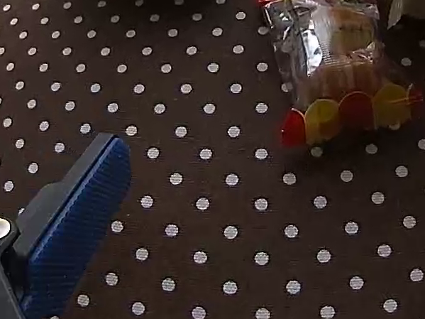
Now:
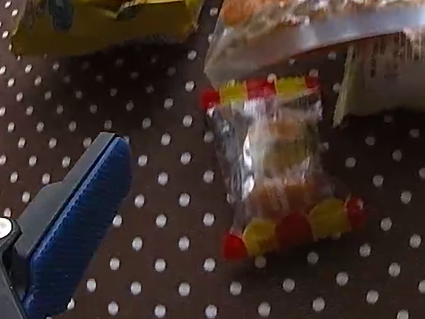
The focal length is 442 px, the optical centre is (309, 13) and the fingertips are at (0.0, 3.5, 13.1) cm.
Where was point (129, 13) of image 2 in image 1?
out of view
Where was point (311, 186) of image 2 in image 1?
[376, 68]
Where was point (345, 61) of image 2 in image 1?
out of view
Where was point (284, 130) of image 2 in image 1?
[348, 17]
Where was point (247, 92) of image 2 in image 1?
out of view
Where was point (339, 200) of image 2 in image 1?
[402, 87]
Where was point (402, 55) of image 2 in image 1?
out of view
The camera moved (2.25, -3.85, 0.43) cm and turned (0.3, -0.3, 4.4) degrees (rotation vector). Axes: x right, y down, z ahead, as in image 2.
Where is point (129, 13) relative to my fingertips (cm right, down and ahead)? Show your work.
Same point in image 1: out of view, so can't triangulate
Depth ~ 16.5 cm
Right of the camera ~ -7.1 cm
Down from the camera ~ 0.0 cm
From the fingertips = (right, down, depth) - fingertips = (-7.1, 0.0, 16.5) - (0.0, 3.5, 13.1) = (-7.1, -3.5, 3.4) cm
Would closing now pinch that exact spot? no
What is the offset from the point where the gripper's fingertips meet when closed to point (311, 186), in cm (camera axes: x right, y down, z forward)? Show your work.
Same point in image 1: (376, 68)
Lens distortion: large, but it mostly cancels out here
Corrected for the turn = (376, 68) rotated by (-0.3, 0.3, -4.4) degrees = (383, 65)
Disparity in y = 65 - 186 = -121 px
Pixels from centre = 65 - 13 = 52 px
Depth = (focal length * move down - pixels from centre * move ahead) / disparity = (442 * (-3.85) - 52 * 0.43) / (-121) = (-1701.7 - 22.36) / (-121) = -1724.06 / (-121) = 14.2 cm
Right of the camera ~ 0.1 cm
Down from the camera ~ 5.8 cm
From the fingertips = (right, down, depth) - fingertips = (0.1, 5.8, 14.2) - (0.0, 3.5, 13.1) = (0.1, 2.3, 1.1) cm
Would closing now pinch that exact spot? no
